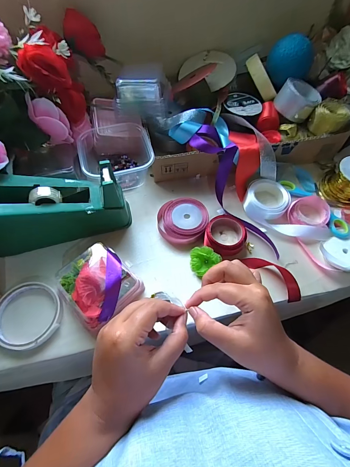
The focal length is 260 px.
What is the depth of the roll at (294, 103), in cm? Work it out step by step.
Endpoints: (308, 83), (284, 118)
Physical size ≈ 7.6 cm
Size in the image = sqrt((308 - 284)^2 + (118 - 83)^2) = 42 px
Distance from the camera = focal length * physical size / size in the image = 260 * 7.6 / 42 = 47.0 cm
